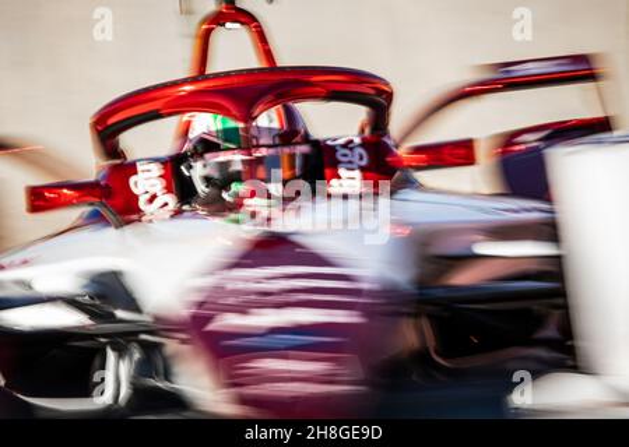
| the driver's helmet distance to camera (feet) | 9.8 |
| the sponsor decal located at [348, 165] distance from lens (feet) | 9.8 |
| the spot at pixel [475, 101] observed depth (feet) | 10.1 |
